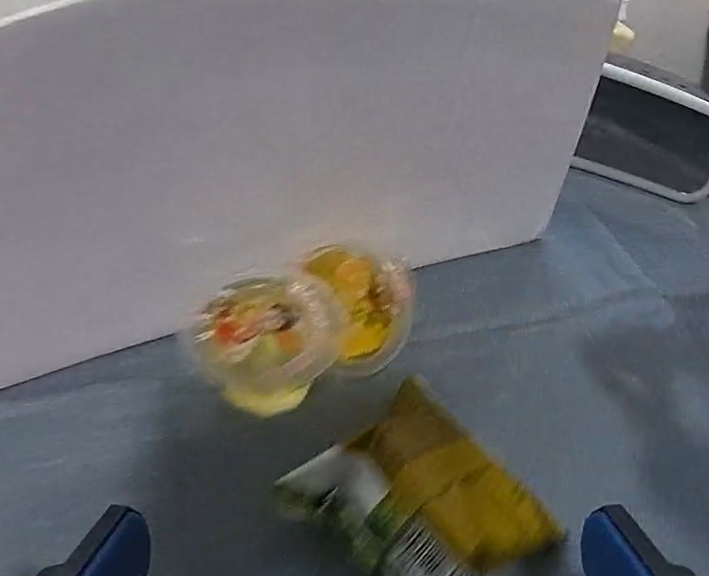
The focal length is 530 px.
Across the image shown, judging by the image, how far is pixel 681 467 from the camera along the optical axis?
15.4 centimetres

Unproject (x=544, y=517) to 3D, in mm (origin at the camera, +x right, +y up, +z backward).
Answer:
(53, -63, -129)

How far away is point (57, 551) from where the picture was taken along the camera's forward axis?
12.1 cm

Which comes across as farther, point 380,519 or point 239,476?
point 239,476

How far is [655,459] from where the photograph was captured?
156 millimetres

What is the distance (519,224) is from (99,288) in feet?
0.556

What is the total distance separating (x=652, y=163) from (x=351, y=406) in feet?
0.781

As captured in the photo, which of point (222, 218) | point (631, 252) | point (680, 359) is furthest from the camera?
point (631, 252)

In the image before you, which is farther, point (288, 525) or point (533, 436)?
point (533, 436)

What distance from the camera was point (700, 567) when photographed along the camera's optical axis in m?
0.126

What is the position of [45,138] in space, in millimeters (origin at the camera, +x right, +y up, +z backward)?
(-77, 40, -113)

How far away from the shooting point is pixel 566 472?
5.99 inches

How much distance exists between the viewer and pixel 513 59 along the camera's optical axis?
0.158 m

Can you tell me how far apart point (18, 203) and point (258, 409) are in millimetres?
95

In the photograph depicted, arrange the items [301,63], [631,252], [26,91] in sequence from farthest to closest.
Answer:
1. [631,252]
2. [301,63]
3. [26,91]

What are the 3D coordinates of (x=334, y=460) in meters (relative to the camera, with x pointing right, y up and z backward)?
(-0.005, -0.045, -0.131)

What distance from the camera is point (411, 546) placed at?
0.113 m

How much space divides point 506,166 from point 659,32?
50.5cm

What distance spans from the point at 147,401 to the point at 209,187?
0.236 feet

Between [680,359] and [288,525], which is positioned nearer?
[288,525]

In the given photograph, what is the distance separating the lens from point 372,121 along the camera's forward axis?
0.155 meters

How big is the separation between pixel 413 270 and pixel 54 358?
0.465 feet

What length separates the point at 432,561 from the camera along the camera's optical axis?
0.110 meters
